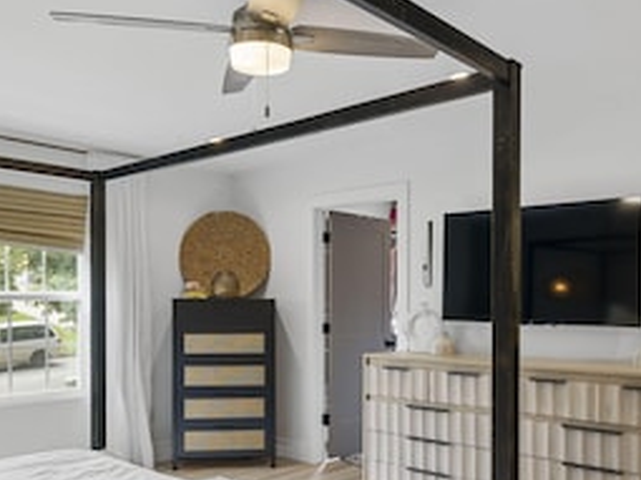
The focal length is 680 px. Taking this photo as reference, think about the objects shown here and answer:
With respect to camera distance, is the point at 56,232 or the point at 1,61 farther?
the point at 56,232

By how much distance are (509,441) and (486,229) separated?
2.81 m

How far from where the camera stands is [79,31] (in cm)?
305

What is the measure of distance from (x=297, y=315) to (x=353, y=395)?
2.77ft

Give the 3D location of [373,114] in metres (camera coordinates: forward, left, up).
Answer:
(1.80, -0.14, 0.31)

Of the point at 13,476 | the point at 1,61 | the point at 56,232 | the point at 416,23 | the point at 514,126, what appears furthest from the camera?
the point at 56,232

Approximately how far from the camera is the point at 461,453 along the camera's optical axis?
371cm

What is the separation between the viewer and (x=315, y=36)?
8.17 ft

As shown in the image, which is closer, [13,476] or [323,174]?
[13,476]

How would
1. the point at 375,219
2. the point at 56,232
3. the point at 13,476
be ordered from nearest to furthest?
the point at 13,476, the point at 56,232, the point at 375,219

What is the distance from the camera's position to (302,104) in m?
4.10

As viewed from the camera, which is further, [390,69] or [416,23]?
[390,69]

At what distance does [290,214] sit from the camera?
5.57m

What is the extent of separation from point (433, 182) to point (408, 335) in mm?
1036

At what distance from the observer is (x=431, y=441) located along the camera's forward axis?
385cm

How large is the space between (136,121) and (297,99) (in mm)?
1096

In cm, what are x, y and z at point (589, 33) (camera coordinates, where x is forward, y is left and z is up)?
(308, -117, 86)

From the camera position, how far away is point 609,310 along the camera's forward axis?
3635mm

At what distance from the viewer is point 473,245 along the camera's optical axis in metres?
4.22

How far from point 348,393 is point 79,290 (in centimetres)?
226

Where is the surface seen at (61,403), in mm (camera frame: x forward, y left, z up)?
(4806, 1866, -1200)

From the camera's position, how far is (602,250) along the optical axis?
12.1ft

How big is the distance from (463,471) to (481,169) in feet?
6.08
